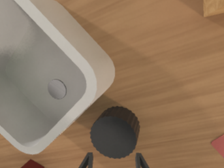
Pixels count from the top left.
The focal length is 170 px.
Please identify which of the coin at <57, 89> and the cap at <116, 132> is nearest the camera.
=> cap
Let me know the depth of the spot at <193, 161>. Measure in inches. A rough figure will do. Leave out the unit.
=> 7
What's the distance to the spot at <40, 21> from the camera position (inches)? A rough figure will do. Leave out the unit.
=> 5
